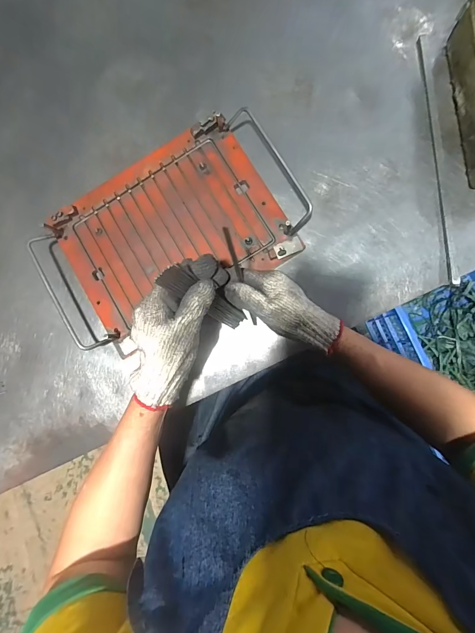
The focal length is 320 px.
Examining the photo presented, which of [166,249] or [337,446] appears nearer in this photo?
[337,446]

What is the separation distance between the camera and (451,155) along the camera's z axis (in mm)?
448

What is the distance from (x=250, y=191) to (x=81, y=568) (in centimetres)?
47.5

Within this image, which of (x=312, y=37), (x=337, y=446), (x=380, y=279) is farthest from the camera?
(x=312, y=37)

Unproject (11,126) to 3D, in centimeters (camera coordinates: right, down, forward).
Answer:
(-39.5, -33.1, 55.7)

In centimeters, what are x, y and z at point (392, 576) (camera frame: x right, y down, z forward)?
(8.8, 14.8, 18.2)

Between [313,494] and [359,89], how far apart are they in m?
0.542

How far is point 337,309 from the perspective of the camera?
1.473 ft

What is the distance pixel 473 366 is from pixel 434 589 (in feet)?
3.525

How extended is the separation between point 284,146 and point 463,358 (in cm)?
94.4

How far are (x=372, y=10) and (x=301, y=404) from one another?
595mm

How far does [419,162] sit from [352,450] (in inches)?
16.07

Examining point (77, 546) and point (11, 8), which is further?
point (11, 8)

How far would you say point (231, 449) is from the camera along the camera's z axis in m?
0.322

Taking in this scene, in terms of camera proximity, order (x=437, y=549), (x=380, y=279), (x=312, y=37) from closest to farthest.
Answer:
(x=437, y=549) → (x=380, y=279) → (x=312, y=37)

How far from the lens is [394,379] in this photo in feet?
1.120

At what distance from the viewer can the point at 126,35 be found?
0.518 m

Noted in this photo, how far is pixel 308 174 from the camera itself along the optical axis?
46.6 cm

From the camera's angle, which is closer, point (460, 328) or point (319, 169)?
point (319, 169)

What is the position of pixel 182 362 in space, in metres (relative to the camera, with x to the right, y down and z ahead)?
(-0.055, 0.046, 0.318)

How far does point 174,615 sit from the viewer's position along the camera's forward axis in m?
0.193

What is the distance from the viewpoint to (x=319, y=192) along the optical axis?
0.463 metres

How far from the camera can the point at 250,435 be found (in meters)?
0.341
